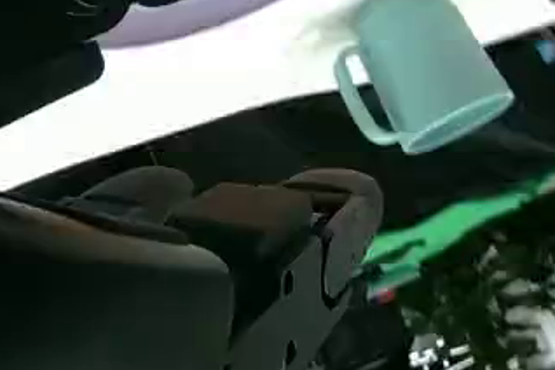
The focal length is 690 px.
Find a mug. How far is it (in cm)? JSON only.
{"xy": [435, 79], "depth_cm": 42.8}
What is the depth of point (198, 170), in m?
0.84
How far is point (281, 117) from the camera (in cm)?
89.5
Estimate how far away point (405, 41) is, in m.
0.44
